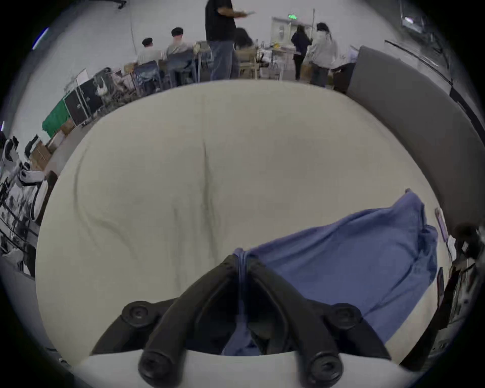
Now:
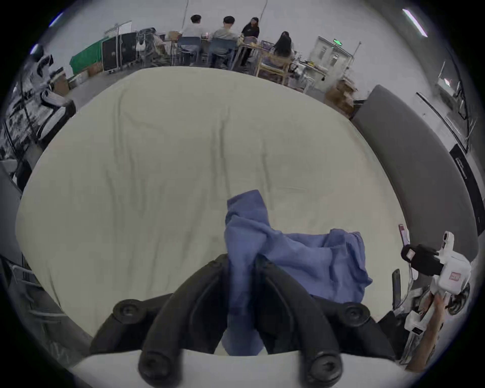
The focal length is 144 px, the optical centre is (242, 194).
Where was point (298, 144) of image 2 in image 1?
[322, 173]
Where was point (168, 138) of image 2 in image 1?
[132, 248]
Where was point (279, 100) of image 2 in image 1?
[265, 102]
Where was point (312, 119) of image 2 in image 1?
[315, 114]
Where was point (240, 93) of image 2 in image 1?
[212, 111]
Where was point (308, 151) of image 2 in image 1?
[338, 179]
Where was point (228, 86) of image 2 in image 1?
[194, 106]
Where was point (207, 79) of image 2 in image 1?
[166, 107]
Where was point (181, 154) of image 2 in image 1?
[158, 280]
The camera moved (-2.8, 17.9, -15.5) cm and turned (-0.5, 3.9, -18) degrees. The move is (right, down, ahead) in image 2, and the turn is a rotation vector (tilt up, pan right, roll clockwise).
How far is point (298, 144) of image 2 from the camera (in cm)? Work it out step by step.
Match in image 1: (322, 173)
Lens distortion: too large to triangulate
Depth ~ 45.8 cm
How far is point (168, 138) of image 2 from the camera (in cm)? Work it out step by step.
Match in image 1: (132, 248)
Lens distortion: too large to triangulate
Depth ~ 33.3 cm
